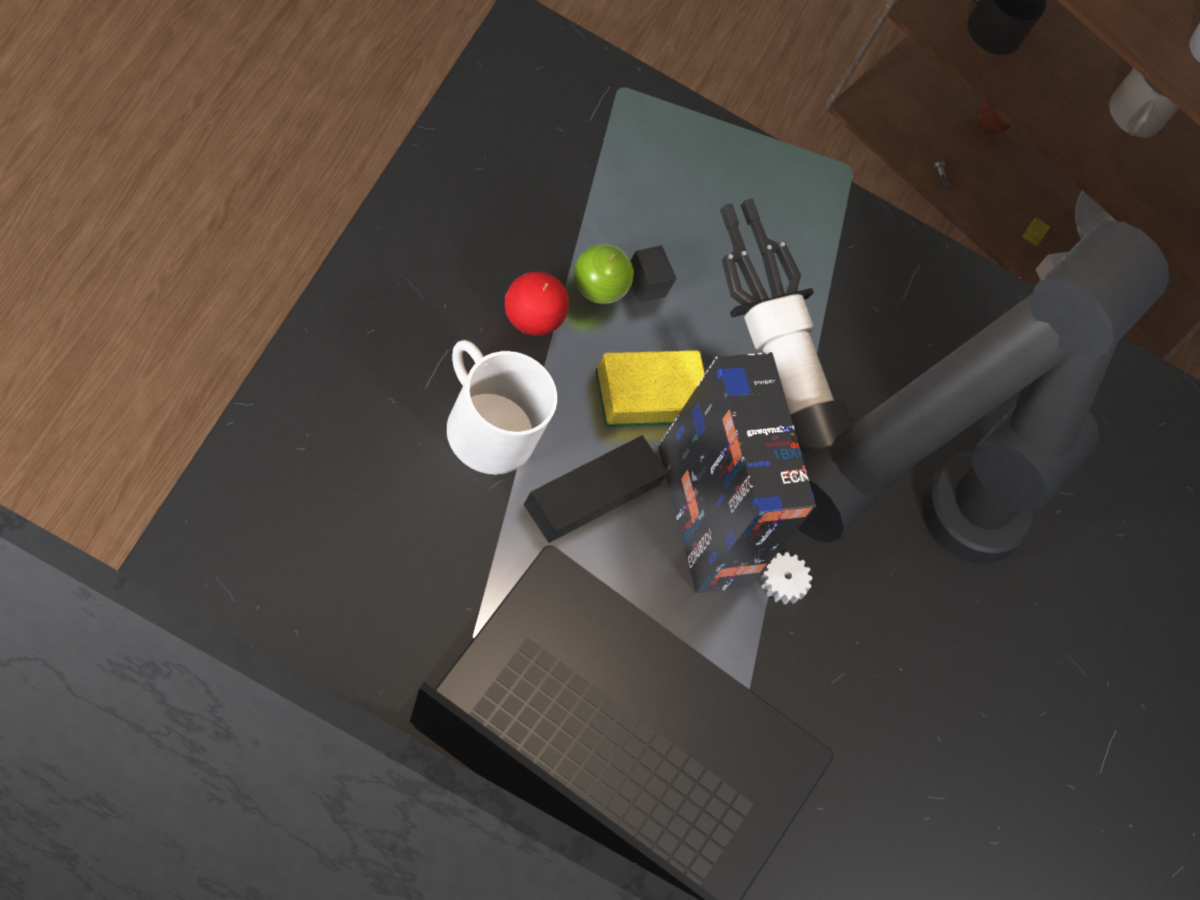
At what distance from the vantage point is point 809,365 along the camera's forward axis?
95.18 inches

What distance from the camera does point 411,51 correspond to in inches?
147.27

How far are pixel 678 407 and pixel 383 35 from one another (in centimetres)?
146.7

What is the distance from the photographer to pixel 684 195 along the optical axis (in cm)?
261.3

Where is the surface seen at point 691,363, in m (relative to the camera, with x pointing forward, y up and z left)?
(2.483, 0.087, -0.092)

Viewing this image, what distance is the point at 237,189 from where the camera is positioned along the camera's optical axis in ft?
11.670

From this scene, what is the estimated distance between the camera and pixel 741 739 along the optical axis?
2.344 m

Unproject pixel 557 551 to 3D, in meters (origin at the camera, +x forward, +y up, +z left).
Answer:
(2.379, -0.097, 0.041)

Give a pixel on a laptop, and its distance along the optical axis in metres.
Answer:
(623,732), 2.314 metres

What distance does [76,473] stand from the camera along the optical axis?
3.303 meters

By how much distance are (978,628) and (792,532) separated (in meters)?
0.278

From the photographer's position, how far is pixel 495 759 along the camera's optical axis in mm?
2126

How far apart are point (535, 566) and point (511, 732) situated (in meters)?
0.171

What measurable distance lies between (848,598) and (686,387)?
0.264 m

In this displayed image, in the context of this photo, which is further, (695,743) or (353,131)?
(353,131)

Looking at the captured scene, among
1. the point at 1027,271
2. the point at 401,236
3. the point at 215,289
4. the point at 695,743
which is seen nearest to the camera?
the point at 695,743

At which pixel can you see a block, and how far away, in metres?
[652,274], 2.512 metres

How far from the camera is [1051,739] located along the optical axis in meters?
2.446

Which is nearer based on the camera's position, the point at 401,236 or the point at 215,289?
the point at 401,236
